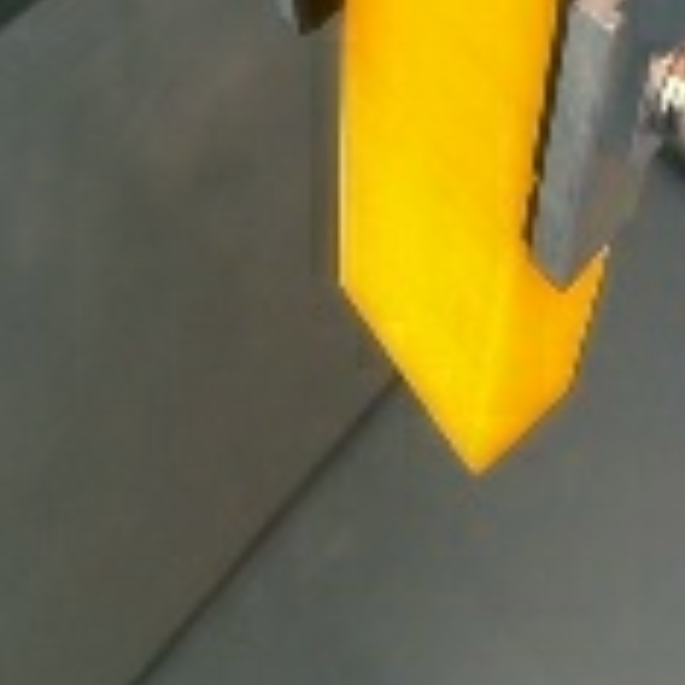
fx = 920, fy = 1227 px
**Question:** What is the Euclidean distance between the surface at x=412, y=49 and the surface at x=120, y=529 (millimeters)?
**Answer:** 302mm

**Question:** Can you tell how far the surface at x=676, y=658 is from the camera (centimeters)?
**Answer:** 42cm

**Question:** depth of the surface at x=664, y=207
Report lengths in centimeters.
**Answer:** 53cm

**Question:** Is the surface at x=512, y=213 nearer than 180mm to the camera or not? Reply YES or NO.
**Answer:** YES

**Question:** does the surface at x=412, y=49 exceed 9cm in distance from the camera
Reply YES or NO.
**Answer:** YES

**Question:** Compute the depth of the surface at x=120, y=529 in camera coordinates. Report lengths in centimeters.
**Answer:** 41cm

